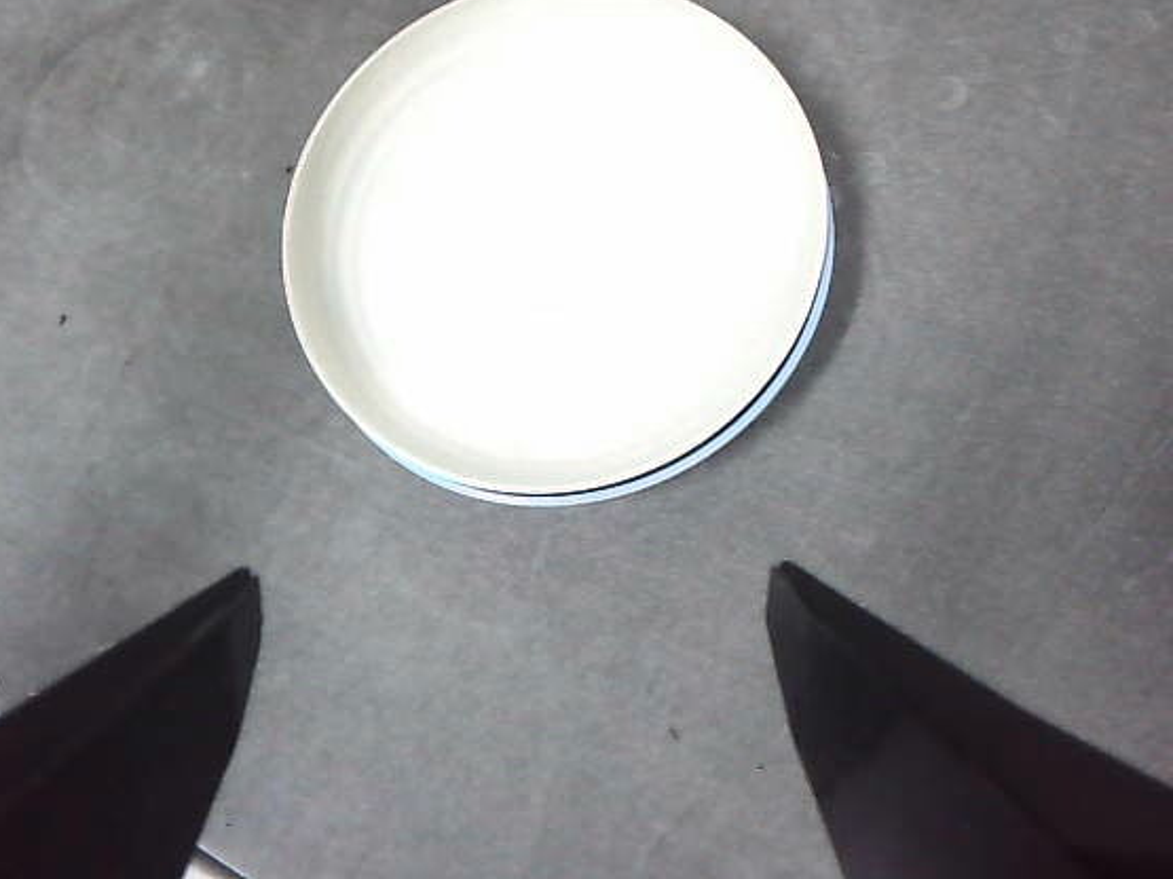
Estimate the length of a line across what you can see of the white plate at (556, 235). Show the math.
Actual size ≈ 20.7 cm
Edges: (291, 311), (824, 171)
Apparent size = √((824 − 291)² + (311 − 171)²) = 551 px
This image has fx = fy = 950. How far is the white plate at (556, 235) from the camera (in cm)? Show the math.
Distance from the camera = focal length × actual size ÷ apparent size = 950 × 20.7 ÷ 551 = 35.7 cm
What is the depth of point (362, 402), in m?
0.360
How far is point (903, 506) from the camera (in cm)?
32.5
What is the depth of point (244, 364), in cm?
40.4
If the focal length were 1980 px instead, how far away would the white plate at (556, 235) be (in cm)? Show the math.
Distance from the camera = focal length × actual size ÷ apparent size = 1980 × 20.7 ÷ 551 = 74.4 cm
